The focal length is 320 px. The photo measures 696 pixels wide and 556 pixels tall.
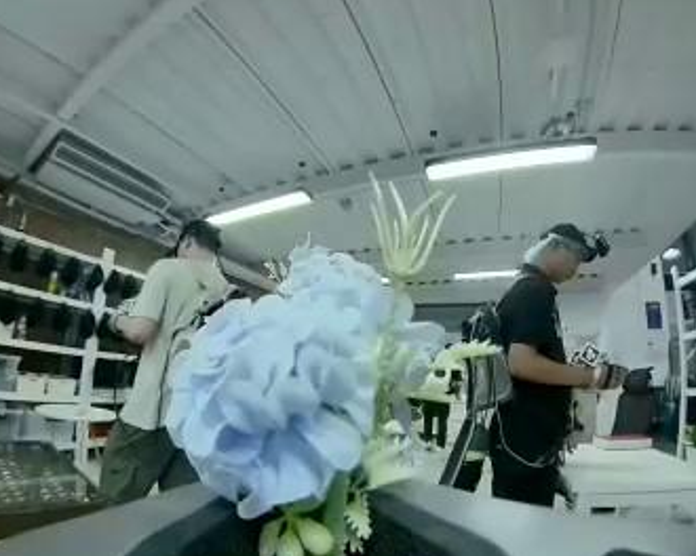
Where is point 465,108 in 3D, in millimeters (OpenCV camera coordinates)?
(863, -1227, 2185)

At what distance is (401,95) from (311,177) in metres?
1.253

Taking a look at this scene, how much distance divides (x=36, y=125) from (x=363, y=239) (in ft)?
12.959

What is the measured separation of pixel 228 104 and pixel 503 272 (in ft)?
13.019

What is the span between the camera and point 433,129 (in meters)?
2.417

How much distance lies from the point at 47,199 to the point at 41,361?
168.2cm

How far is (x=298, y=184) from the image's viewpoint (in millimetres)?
3165

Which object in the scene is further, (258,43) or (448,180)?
(448,180)

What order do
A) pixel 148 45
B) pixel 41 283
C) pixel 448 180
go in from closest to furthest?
pixel 148 45 < pixel 41 283 < pixel 448 180

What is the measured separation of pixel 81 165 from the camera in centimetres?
221.5

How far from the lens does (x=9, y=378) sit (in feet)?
4.978

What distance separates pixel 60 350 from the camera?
77.92 inches

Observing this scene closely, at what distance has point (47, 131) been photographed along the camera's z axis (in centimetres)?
184.6

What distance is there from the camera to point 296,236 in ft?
14.604

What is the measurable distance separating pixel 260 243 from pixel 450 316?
311.9 centimetres

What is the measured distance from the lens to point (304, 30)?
1636mm

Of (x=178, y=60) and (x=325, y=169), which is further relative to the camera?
(x=325, y=169)

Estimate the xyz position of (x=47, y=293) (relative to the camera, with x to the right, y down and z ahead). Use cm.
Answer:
(-243.2, 7.3, 192.8)

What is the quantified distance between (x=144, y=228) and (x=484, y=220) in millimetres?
4055

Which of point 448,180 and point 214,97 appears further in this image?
point 448,180

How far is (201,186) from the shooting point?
10.429 feet

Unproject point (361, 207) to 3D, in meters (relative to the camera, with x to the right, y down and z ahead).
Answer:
(0.163, -0.806, 3.648)

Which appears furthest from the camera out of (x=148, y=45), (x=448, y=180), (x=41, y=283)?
(x=448, y=180)
